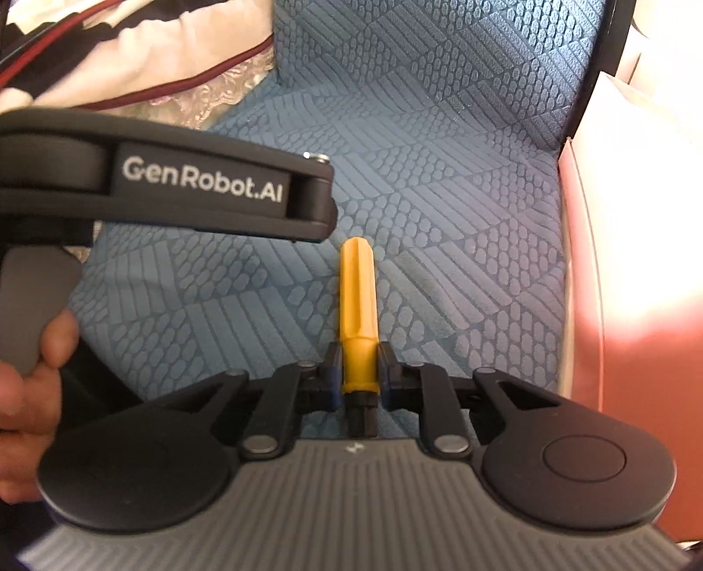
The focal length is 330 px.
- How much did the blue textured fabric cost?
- Can't tell from the photo
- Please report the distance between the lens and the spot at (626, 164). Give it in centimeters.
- 15.3 cm.
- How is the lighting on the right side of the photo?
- It is very bright, with the upper right area looking washed out.
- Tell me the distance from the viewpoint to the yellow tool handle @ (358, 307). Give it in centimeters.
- 14.4 cm.
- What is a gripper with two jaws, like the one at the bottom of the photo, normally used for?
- Grasping and holding objects
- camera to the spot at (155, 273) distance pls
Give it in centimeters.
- 20.0 cm.
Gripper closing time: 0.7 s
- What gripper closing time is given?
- 0.7 s
